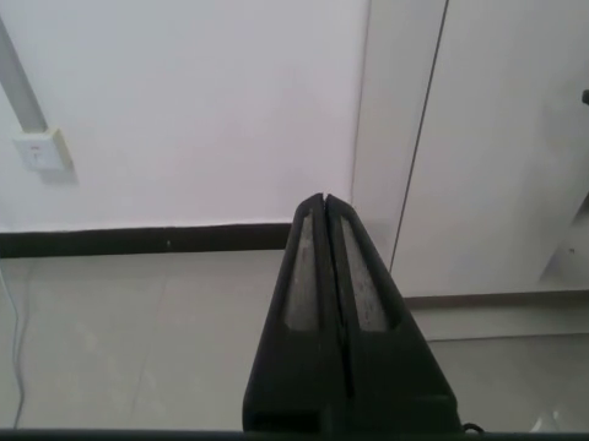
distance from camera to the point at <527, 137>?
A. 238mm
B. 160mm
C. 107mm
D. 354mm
D
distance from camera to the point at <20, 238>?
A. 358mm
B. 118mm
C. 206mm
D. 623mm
D
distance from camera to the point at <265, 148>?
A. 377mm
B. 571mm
B
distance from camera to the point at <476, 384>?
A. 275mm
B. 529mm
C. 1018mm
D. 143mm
B
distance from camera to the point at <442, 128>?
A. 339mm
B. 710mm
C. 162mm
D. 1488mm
A
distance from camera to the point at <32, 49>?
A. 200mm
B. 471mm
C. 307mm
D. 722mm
B
